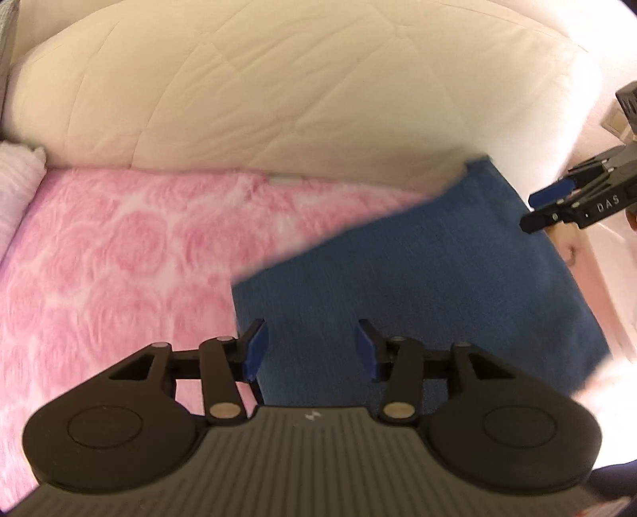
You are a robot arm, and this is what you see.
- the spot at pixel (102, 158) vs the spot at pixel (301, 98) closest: The spot at pixel (301, 98)
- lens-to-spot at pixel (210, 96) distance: 12 inches
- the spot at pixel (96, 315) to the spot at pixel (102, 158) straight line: 11 inches
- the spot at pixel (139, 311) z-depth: 12 inches
